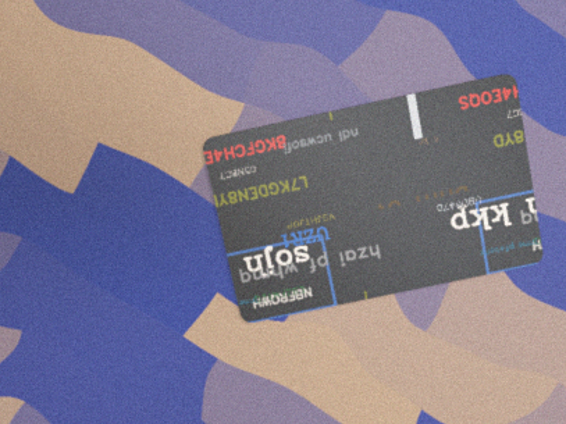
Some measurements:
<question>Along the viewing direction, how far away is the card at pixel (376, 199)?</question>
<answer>21.7 cm, roughly.</answer>
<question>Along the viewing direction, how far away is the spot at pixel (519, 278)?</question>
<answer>22.5 cm, roughly.</answer>
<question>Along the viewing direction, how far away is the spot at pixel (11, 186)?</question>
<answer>21.0 cm, roughly.</answer>
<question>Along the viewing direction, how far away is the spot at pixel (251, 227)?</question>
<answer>21.6 cm, roughly.</answer>
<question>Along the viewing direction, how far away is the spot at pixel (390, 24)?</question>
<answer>20.7 cm, roughly.</answer>
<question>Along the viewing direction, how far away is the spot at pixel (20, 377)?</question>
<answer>22.2 cm, roughly.</answer>
